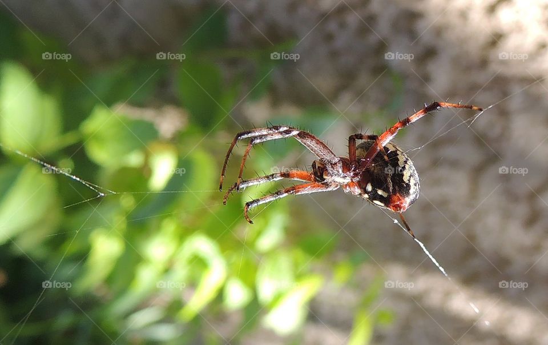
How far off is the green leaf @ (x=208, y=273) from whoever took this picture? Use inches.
Around 6.3 inches
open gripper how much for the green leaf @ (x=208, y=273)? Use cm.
Around 1.7 centimetres
